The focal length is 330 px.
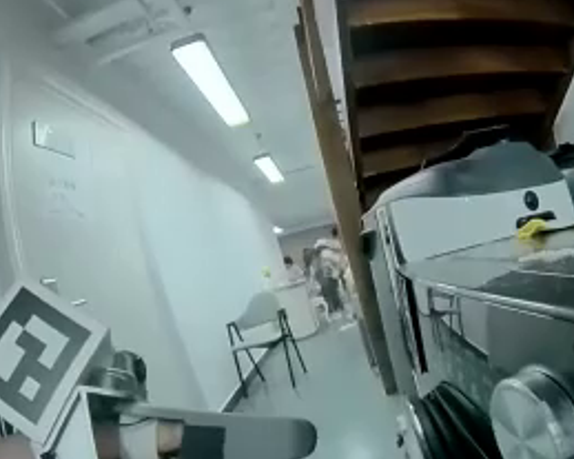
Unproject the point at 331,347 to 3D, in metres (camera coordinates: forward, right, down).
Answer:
(3.304, 0.402, 1.178)

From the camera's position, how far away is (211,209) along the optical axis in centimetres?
361.6

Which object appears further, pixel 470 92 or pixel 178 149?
pixel 178 149

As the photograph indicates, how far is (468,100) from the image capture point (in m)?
1.546

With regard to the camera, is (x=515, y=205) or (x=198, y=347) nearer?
(x=515, y=205)

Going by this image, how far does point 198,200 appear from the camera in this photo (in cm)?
334.6

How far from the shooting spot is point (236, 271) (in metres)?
3.760

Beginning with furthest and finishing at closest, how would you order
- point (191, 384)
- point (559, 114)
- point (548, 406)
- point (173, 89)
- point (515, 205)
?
point (173, 89) → point (191, 384) → point (559, 114) → point (515, 205) → point (548, 406)

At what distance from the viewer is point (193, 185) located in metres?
3.354

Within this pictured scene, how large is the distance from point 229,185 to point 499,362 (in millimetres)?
4413

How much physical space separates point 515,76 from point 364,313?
58.98 inches

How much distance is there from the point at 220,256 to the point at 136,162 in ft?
4.393

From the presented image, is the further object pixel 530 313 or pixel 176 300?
pixel 176 300

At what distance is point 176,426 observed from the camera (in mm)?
153

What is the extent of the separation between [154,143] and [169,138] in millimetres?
325

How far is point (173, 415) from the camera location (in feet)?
0.508

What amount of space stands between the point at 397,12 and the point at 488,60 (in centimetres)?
52.2

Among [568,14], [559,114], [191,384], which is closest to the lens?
[568,14]

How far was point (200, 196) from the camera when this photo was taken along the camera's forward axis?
3435 millimetres

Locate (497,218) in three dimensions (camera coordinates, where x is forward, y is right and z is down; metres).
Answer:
(0.677, 0.469, -0.046)

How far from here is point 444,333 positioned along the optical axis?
0.831ft

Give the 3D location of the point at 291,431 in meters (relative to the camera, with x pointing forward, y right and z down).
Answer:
(0.164, -0.004, 0.105)

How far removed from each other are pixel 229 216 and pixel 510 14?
3411 millimetres
